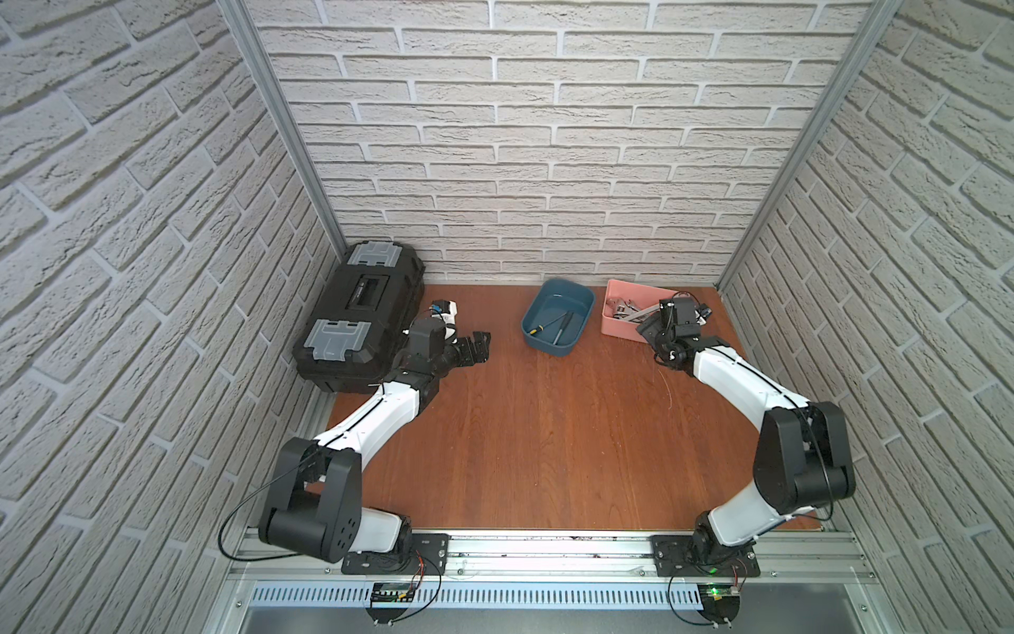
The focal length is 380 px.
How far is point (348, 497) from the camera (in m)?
0.434
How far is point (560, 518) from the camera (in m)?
0.805
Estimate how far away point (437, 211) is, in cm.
107.0
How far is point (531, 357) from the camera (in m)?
1.058
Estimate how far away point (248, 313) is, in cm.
76.4
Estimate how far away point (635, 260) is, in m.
1.203
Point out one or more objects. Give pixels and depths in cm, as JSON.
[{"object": "black tool in teal bin", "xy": [563, 316], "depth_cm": 114.3}, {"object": "black toolbox grey latches", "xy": [351, 339], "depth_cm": 86.6}, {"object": "black yellow screwdriver", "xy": [537, 328], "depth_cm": 110.5}, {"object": "aluminium base rail", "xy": [526, 561], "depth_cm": 76.5}]
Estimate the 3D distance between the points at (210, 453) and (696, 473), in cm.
96.9
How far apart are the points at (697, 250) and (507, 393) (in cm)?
72.3
